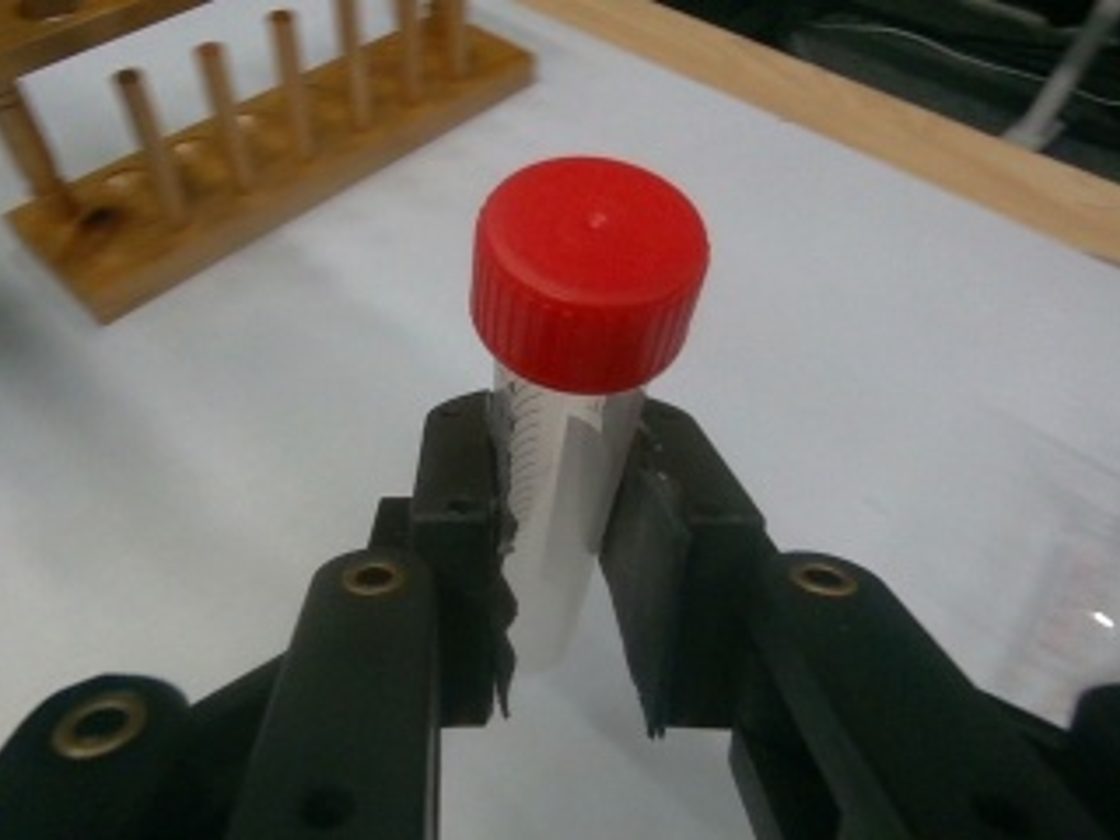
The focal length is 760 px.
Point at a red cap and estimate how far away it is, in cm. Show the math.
Pixel: (589, 236)
Endpoints: (574, 388), (603, 159)
Size in pixels = √((603 − 574)² + (388 − 159)²) = 231 px
Real size ≈ 1.8 cm
Depth = focal length × real size / size in pixels = 760 × 1.8 / 231 = 5.9 cm
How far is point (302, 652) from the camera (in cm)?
5.9
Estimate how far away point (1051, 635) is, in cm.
20.6
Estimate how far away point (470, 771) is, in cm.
18.6
